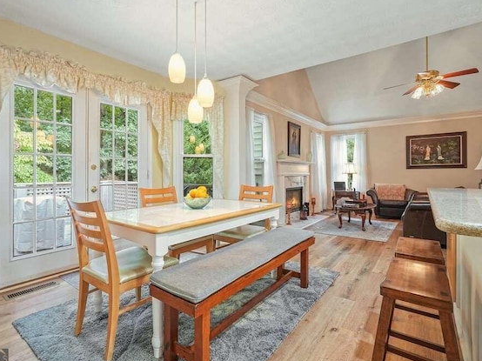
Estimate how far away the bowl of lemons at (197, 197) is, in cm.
221.9
